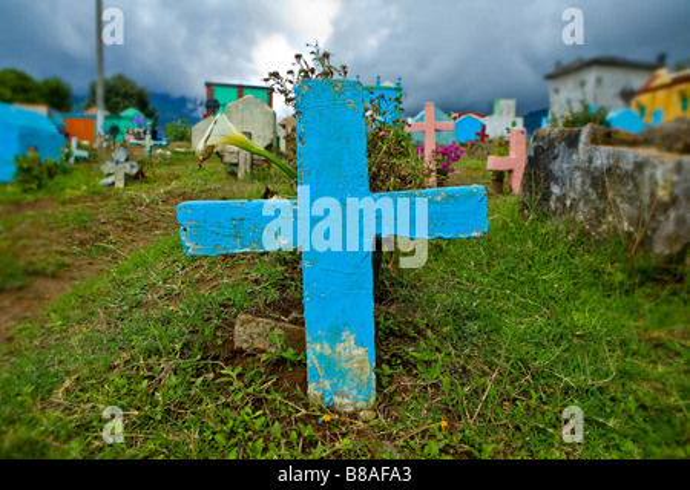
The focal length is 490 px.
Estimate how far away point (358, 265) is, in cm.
119.5
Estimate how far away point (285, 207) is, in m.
1.188
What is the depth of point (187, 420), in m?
1.192
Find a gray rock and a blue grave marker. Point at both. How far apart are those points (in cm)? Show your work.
Gray rock: at (261, 337), depth ~ 137.7 cm
Blue grave marker: at (345, 236), depth ~ 118.8 cm
Difference across the image ~ 36.7 cm
Depth difference = 137.7 - 118.8 = 18.9 cm
Straight-line distance = sqrt(difference across the image**2 + depth difference**2) = sqrt(36.7**2 + 18.9**2) = 41.3 cm
